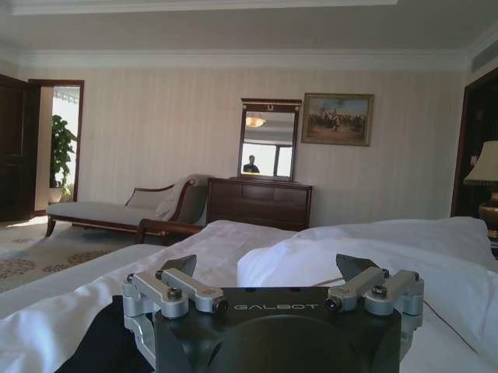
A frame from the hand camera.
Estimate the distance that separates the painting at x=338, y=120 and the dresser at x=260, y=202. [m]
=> 1.36 metres
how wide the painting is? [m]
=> 0.78 metres
